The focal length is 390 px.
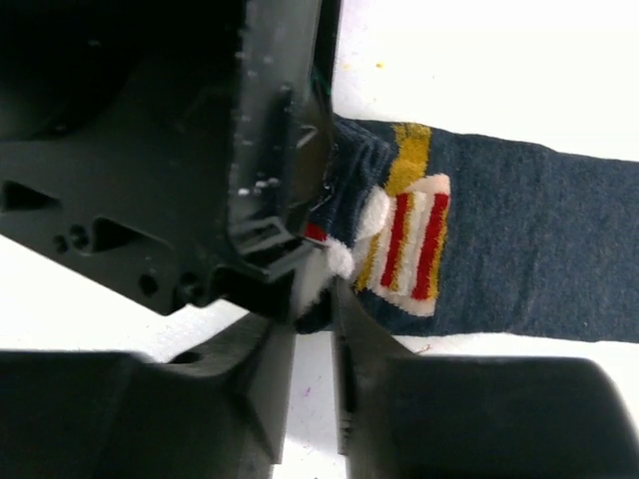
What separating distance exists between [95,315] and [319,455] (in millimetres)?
107

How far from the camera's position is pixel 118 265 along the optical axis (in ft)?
0.219

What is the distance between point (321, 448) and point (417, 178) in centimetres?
11.9

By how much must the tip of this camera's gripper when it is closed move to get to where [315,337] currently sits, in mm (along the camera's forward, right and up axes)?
(12, 0, -23)

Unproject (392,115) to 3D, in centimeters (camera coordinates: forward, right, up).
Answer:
(15.8, 2.6, 4.9)

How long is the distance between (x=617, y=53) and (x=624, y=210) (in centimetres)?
6.9

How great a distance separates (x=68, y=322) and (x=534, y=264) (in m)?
0.184

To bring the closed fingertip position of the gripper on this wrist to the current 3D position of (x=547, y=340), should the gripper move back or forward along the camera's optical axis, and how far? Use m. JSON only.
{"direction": "forward", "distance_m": 0.025}

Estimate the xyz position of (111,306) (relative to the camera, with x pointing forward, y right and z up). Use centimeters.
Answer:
(14.9, -8.3, -2.7)

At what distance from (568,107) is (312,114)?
0.429 feet

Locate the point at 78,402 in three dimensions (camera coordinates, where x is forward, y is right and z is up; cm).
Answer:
(3.2, -2.0, -1.3)

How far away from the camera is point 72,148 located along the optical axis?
2.31 inches

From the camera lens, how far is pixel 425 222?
150mm

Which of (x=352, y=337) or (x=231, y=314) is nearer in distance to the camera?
(x=352, y=337)

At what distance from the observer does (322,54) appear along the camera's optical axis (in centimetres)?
9.3

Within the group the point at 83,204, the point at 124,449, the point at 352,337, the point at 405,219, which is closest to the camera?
the point at 124,449

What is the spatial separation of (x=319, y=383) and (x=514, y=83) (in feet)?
0.492

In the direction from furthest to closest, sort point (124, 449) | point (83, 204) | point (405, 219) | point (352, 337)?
1. point (405, 219)
2. point (352, 337)
3. point (83, 204)
4. point (124, 449)

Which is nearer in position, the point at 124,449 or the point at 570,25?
the point at 124,449

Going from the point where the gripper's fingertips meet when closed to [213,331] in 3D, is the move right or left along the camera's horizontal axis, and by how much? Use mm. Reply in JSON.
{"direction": "left", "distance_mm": 40}

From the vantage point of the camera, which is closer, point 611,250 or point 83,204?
point 83,204

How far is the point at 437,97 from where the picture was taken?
0.524 feet

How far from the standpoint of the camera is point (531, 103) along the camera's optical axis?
0.165 meters

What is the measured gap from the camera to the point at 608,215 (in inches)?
6.41

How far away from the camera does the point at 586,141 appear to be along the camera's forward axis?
17.0 centimetres

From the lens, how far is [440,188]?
15.0 centimetres

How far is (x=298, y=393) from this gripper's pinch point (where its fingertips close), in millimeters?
48
